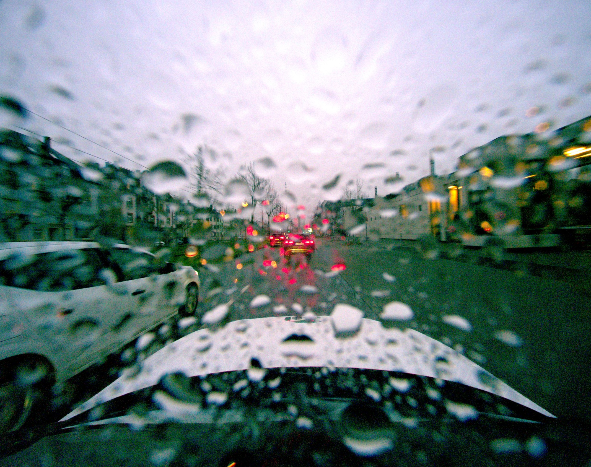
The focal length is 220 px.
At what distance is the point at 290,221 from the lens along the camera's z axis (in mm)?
12465

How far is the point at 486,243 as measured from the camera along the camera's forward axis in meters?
11.9

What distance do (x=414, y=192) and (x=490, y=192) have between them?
43.0 feet

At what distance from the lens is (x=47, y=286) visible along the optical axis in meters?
1.93

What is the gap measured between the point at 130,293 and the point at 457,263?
978 cm

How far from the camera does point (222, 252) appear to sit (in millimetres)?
16659

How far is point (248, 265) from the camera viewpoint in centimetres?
1096

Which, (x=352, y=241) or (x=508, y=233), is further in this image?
(x=352, y=241)

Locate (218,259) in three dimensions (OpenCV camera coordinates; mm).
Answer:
(-4116, 1369, 11152)

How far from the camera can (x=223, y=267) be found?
34.8 ft

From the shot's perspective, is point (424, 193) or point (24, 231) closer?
point (24, 231)

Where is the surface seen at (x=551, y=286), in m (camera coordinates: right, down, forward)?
(5.52, 1.17, 4.84)

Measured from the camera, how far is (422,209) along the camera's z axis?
22.6 meters

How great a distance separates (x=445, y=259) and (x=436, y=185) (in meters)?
13.3

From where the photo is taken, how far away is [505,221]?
10730 millimetres

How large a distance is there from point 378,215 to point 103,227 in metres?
55.0

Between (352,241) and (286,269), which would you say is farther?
(352,241)

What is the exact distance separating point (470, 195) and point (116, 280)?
53.1ft

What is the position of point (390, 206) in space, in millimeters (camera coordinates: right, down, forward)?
(12711, -3551, 30927)

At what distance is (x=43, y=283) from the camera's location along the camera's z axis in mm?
1911

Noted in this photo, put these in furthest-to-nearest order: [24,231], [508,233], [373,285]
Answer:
[508,233] > [373,285] > [24,231]

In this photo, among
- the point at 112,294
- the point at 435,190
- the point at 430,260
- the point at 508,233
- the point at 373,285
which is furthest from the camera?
the point at 435,190

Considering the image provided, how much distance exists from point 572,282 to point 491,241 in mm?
7631
